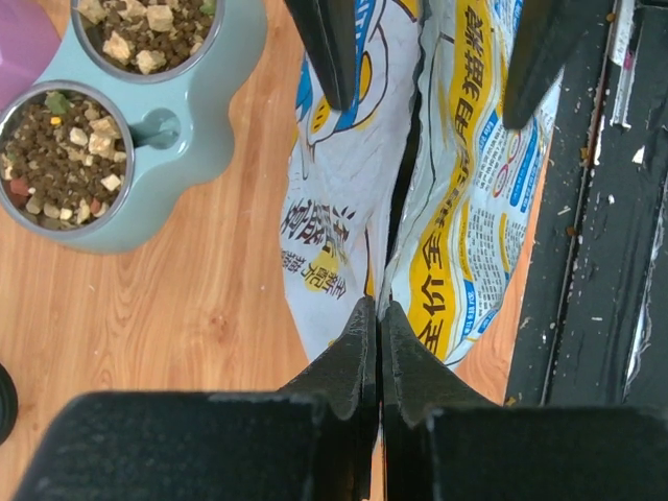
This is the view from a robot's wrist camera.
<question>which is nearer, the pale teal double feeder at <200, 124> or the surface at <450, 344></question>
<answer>The surface at <450, 344></answer>
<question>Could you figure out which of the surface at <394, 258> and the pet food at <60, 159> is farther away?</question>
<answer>The pet food at <60, 159></answer>
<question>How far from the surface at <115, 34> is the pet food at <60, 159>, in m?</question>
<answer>0.117 m</answer>
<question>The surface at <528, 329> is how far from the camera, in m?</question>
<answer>0.398 m</answer>
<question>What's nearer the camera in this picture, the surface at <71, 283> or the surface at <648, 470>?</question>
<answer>The surface at <648, 470></answer>
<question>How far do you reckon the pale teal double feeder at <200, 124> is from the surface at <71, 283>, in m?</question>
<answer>0.217 m</answer>
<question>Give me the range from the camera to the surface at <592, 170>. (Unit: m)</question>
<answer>0.373 m</answer>
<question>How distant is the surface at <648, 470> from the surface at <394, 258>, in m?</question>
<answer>0.120 m</answer>
